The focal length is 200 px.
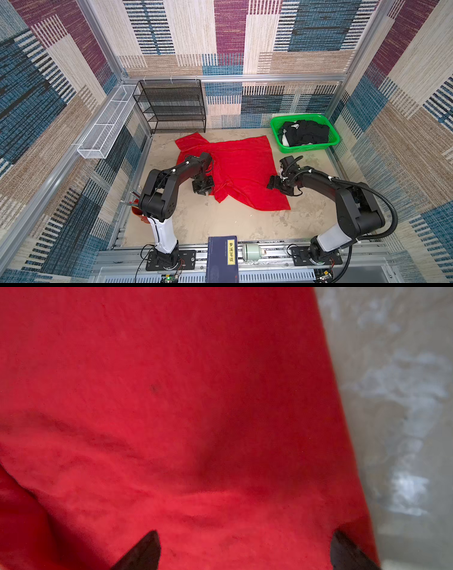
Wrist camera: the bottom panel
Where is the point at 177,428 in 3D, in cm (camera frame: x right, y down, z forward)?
(-2.4, 0.0, 10.2)

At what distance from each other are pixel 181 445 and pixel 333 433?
0.070m

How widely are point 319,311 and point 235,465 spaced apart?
2.62 inches

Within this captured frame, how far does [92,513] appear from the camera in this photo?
0.158 m

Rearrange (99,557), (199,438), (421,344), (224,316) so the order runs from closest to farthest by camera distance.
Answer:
(421,344) → (224,316) → (199,438) → (99,557)

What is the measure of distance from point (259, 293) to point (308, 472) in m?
0.067

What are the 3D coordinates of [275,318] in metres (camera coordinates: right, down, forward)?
(0.017, -0.037, 0.071)

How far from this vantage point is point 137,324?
0.301ft

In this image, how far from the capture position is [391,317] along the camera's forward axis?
58 millimetres

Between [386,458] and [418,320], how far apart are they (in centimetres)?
4.3

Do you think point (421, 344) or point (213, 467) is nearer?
point (421, 344)

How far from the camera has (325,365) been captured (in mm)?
69

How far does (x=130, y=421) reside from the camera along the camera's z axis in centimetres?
11.1

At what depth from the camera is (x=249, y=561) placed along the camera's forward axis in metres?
0.112

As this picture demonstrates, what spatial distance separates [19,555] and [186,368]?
0.222m

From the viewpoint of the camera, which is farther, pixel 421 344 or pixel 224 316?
pixel 224 316

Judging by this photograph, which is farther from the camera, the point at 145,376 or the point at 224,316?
the point at 145,376

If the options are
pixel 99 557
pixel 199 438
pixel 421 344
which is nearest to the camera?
pixel 421 344

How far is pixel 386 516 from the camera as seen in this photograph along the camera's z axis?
7.4 centimetres

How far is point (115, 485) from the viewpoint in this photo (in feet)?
0.439

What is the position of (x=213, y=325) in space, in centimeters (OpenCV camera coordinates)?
(-0.4, -3.8, 8.0)

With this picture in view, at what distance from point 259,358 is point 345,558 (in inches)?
3.29

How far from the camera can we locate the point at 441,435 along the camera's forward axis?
6.0cm
